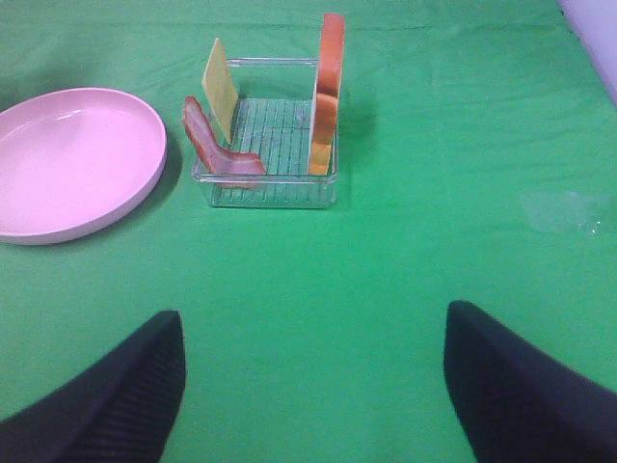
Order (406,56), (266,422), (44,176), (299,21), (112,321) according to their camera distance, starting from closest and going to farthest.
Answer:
(266,422), (112,321), (44,176), (406,56), (299,21)

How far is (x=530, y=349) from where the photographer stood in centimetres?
9.4

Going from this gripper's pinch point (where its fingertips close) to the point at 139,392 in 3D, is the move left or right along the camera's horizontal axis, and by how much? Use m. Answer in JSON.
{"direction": "left", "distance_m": 0.032}

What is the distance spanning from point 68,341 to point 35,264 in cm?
9.1

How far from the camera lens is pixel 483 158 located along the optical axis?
20.16 inches

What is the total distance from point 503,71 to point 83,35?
570 mm

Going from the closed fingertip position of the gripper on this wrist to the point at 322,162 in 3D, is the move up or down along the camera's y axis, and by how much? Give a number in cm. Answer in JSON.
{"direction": "up", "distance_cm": 8.4}

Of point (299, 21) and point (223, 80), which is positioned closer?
point (223, 80)

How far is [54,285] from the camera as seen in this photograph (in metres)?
0.417

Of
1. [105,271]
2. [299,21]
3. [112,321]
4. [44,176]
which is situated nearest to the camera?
[112,321]

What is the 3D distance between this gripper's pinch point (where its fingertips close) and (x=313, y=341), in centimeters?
26.8

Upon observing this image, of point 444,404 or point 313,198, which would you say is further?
point 313,198

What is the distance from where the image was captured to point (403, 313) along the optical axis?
39.4 cm

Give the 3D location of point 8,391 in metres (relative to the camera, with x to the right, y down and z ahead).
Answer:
(-0.222, 0.130, 0.359)

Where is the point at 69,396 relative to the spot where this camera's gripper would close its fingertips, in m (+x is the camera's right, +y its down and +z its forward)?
(-0.039, -0.002, -0.041)

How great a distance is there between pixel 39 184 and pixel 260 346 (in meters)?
0.288

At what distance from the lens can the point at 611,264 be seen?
0.421m

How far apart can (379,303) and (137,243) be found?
0.226 metres

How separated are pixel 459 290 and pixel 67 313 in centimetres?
32.5

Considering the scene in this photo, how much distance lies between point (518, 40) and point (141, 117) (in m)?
0.502

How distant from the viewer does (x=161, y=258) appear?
1.424ft

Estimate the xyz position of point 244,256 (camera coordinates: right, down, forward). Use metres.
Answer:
(-0.058, 0.037, 0.434)

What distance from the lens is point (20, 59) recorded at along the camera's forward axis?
64.4cm

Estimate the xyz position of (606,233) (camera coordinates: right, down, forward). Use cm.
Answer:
(27.2, 1.8, 44.4)

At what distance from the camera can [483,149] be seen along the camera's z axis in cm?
52.1

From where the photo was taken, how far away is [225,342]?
380mm

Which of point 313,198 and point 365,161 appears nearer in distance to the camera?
point 313,198
